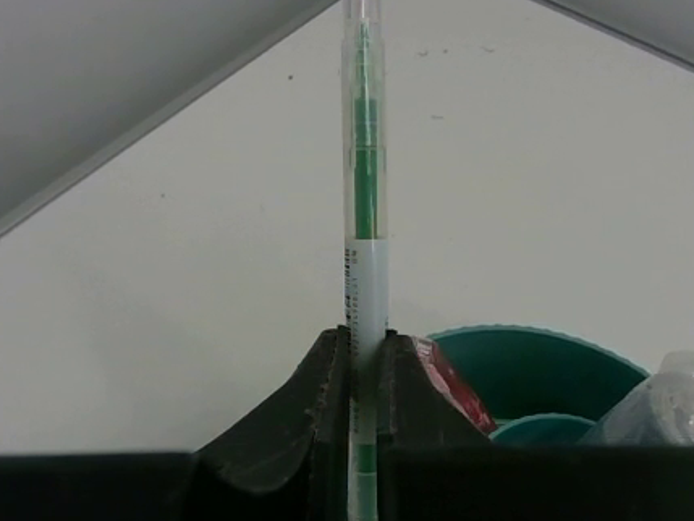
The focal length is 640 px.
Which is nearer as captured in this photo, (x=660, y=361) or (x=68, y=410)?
(x=68, y=410)

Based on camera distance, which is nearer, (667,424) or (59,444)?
(667,424)

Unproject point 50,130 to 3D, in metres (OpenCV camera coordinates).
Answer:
(-0.202, -0.089, 0.450)

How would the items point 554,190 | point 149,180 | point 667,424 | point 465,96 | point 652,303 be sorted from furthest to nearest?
1. point 465,96
2. point 554,190
3. point 149,180
4. point 652,303
5. point 667,424

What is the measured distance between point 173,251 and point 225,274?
31 millimetres

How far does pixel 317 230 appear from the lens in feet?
1.163

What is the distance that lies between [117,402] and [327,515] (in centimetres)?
22.4

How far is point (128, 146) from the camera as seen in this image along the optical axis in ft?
1.266

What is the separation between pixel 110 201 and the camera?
0.356 metres

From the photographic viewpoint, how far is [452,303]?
0.331m

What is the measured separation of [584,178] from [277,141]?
7.80 inches

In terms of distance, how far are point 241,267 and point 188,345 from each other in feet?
0.168

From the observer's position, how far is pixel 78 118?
46.5 cm

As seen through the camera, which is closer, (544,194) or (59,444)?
(59,444)

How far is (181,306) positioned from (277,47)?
0.227 metres

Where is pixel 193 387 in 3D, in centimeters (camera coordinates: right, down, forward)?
(-6.9, 5.7, 29.1)

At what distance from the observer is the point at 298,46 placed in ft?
1.514

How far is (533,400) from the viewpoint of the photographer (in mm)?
229

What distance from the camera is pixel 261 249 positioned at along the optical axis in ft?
1.125

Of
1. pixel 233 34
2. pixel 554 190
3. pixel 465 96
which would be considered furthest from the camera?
pixel 233 34

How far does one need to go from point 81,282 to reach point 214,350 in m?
0.077

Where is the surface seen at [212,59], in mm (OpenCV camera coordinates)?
(-114, -171, 551)

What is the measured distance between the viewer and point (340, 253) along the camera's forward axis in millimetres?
346
